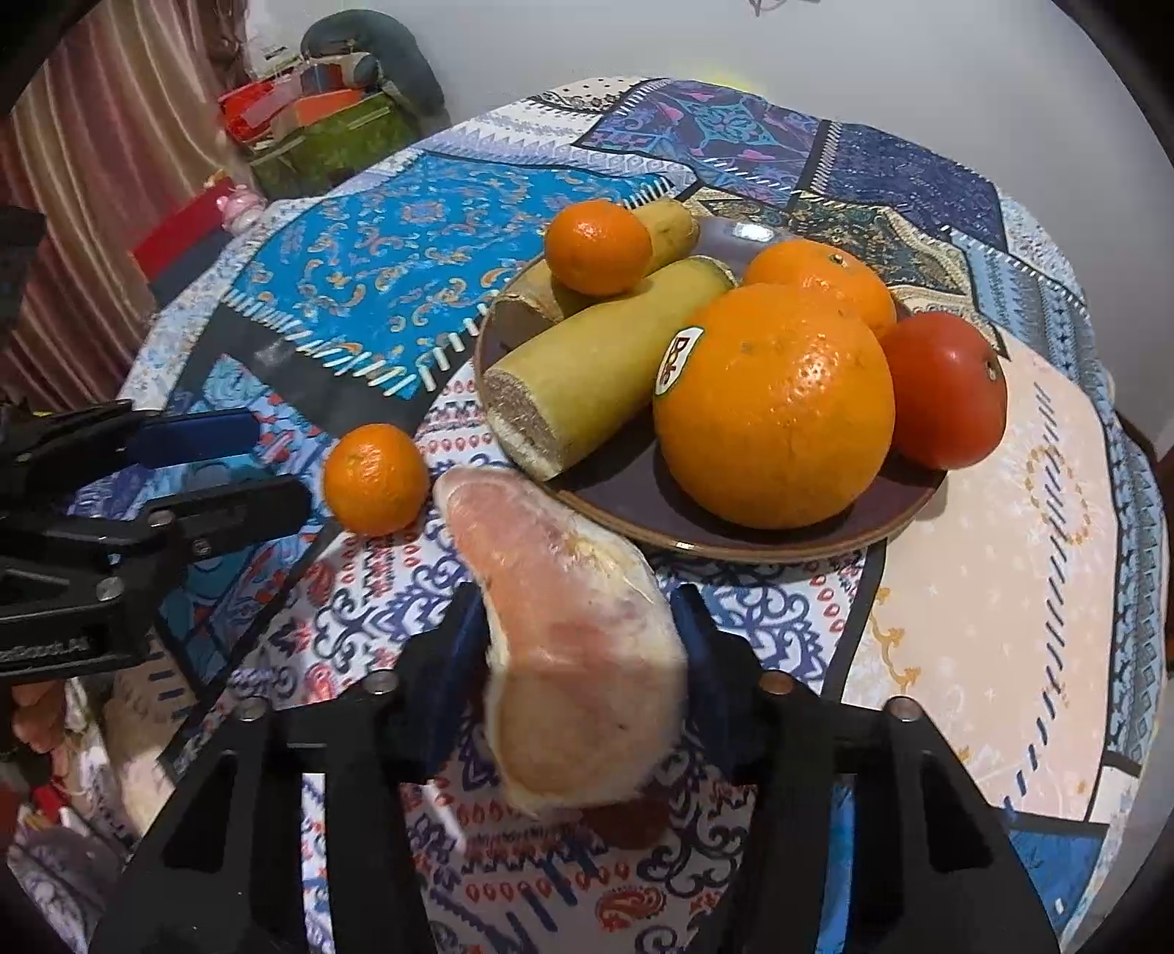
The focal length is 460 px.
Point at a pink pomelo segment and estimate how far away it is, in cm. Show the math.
Position in the image: (573, 630)
Opposite edges: (490, 645), (669, 608)
Span in pixels = √((669 - 490)² + (645 - 608)²) = 183 px
Actual span ≈ 4.4 cm
Depth = focal length · actual span / span in pixels = 460 · 4.4 / 183 = 11.1 cm
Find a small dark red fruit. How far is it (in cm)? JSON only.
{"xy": [630, 821], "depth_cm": 9.2}
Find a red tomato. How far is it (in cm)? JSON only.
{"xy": [946, 388], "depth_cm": 9.2}
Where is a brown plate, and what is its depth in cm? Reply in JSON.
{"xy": [799, 543], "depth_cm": 10.9}
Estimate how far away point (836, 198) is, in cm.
28.1
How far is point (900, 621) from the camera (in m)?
0.11
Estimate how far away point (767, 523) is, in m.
0.10
